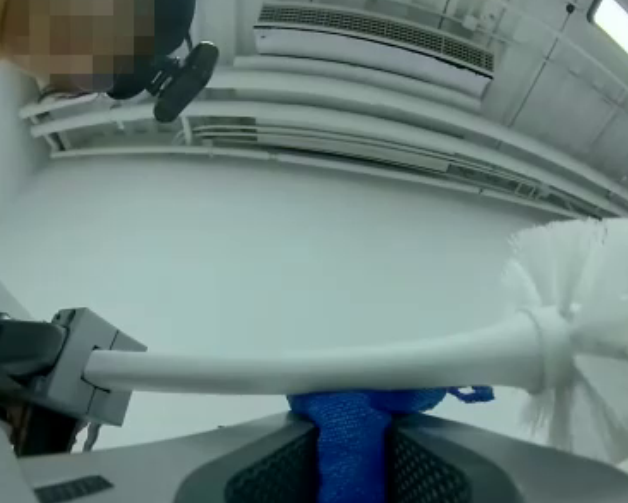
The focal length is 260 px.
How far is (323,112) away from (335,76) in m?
0.203

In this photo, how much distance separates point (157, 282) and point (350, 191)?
111.0 cm

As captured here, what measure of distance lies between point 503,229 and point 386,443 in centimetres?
183.3

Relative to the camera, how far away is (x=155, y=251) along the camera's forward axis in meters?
1.175

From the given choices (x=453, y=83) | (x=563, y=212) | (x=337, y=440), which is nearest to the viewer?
(x=337, y=440)

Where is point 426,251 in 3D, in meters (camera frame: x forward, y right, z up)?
(1.250, 0.573, 0.008)

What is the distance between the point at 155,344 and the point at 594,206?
122.00 inches

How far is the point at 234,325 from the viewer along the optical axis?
3.142ft

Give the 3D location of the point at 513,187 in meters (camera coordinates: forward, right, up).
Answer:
(1.584, 1.464, 0.521)

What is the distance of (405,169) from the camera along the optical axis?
1.597m

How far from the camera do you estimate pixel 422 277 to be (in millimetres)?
1142

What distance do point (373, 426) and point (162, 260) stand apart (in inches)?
50.65

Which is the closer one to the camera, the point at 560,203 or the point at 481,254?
the point at 481,254

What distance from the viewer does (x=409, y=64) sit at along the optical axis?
1.197 m

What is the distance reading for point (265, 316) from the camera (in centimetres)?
98.7

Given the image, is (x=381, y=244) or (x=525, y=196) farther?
(x=525, y=196)

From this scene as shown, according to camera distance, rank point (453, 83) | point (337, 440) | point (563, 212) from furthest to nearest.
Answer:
point (563, 212) > point (453, 83) > point (337, 440)

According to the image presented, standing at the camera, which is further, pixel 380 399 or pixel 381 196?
pixel 381 196

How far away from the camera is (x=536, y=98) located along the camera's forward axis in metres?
1.244

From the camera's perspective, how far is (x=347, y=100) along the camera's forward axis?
135.4 centimetres

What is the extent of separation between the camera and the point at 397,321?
988 millimetres

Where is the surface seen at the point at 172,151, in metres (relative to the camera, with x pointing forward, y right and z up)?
(1.609, -0.930, 0.655)

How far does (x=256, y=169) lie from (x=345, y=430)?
65.89 inches
